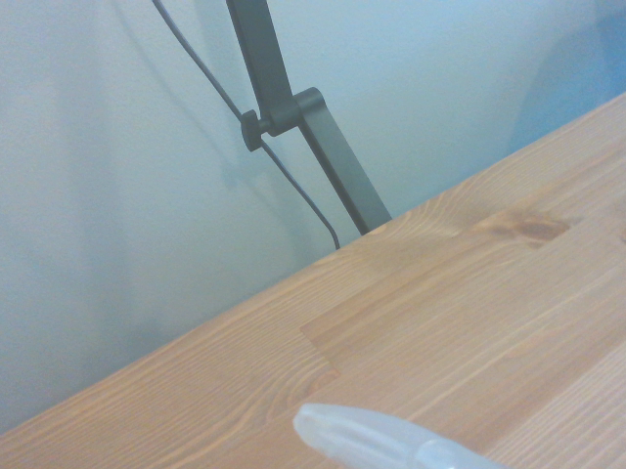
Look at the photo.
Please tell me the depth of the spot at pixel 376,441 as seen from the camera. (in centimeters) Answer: Measured from the camera, the spot at pixel 376,441 is 30.7 centimetres away.
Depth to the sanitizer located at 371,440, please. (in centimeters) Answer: The z-distance from the camera to the sanitizer located at 371,440 is 30.8 centimetres.
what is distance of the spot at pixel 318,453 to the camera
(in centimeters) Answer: The depth at the spot at pixel 318,453 is 30.8 centimetres.
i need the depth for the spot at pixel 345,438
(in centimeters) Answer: Seen from the camera, the spot at pixel 345,438 lies at a depth of 31.2 centimetres.
